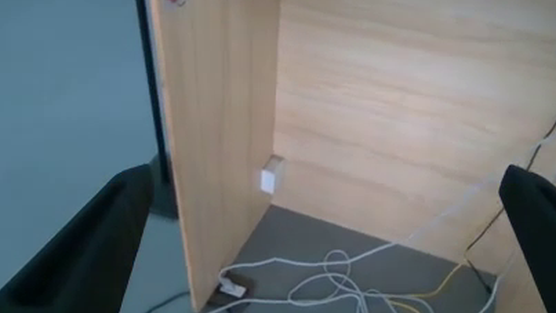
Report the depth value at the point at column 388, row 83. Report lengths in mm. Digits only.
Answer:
1173
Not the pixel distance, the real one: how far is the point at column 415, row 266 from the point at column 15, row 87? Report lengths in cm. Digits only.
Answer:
192.1
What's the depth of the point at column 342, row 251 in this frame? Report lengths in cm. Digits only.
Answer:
141.2
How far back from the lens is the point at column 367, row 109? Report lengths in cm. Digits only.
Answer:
123.7
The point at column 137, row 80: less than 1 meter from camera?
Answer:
no
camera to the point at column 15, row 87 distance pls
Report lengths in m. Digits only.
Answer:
2.168
